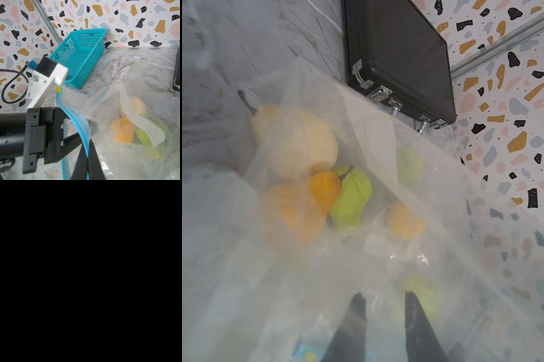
Q: Next: pixel (x=208, y=195) or pixel (x=534, y=171), which is closer to the camera?
A: Pixel (x=208, y=195) sits closer.
Q: Pixel (x=244, y=274) is how far from pixel (x=428, y=96)?
A: It's about 395 mm.
Q: Pixel (x=244, y=274) — depth?
A: Around 217 mm.
Q: Taking 100 mm as the threshold, is pixel (x=203, y=146) beyond it from the camera? (yes/no)
A: Yes
Q: How far into the scene is pixel (x=527, y=26), counting from the camera?
A: Depth: 524 mm.
Q: What's the distance to pixel (x=496, y=56) from the camera position?
A: Around 605 mm.
Q: Depth estimate for pixel (x=428, y=96), please.
A: Approximately 400 mm.
